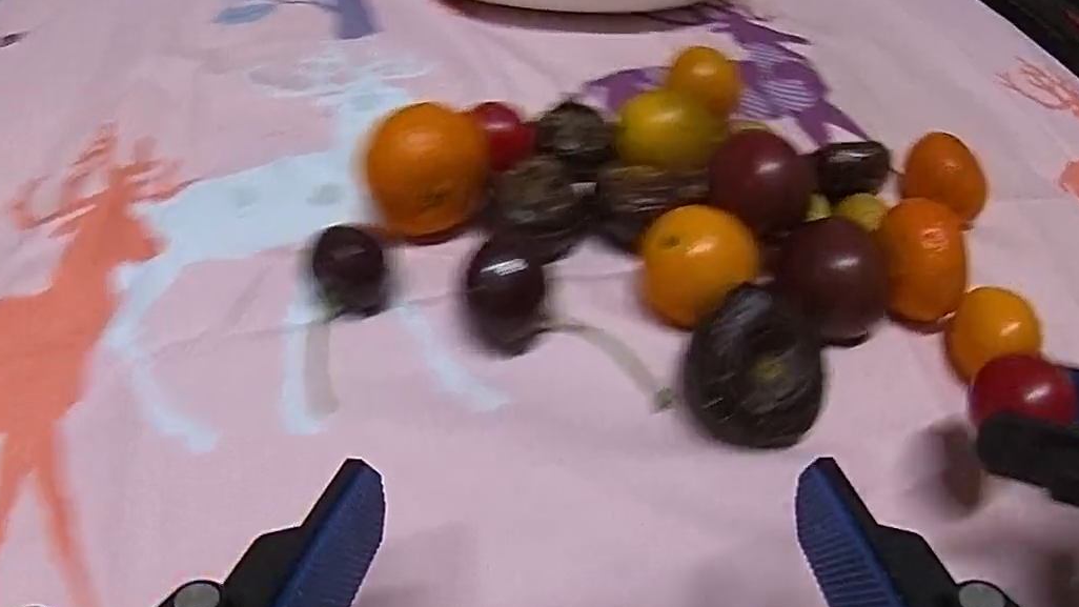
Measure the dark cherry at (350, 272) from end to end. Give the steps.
Actual span ~ 2.7 cm
Edge pixels: (350, 225), (350, 314)
Span in the image = 314 - 225 = 89 px
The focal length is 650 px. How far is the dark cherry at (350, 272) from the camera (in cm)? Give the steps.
Distance from the camera = focal length * actual span / span in the image = 650 * 2.7 / 89 = 19.7 cm
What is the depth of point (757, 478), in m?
0.172
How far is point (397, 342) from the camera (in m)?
0.190
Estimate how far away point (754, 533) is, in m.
0.161
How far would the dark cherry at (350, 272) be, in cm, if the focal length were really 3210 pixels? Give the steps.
Distance from the camera = focal length * actual span / span in the image = 3210 * 2.7 / 89 = 97.4 cm
